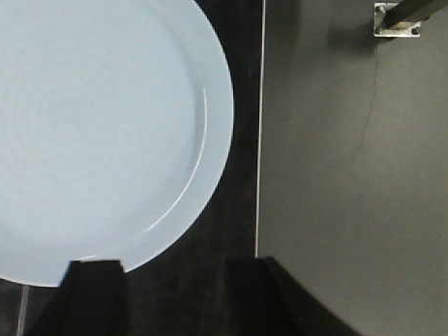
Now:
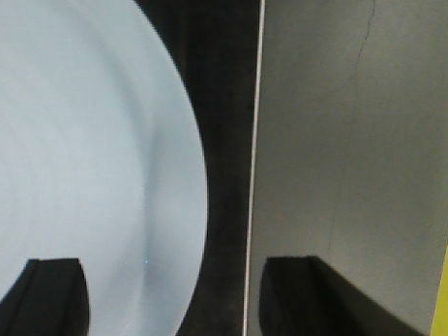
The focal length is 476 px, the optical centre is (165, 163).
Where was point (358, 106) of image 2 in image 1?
[366, 175]
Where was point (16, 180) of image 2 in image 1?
[115, 109]
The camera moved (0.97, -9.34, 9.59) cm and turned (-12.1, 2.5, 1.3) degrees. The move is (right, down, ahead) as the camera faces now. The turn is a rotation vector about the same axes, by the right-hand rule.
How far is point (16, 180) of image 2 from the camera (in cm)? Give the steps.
Match in image 1: (115, 109)
Lens distortion: small
With the camera's turn undone = (115, 109) rotated by (12.1, -2.5, -1.3) degrees = (88, 4)
Disparity in y = 4 − 180 = -176 px
Pixels from centre = 4 − 163 = -159 px
Depth = (focal length × move down − pixels from centre × move ahead) / disparity = (476 × (-9.34) − (-159) × 9.59) / (-176) = (-4445.84 − (-1524.81)) / (-176) = -2921.03 / (-176) = 16.6 cm
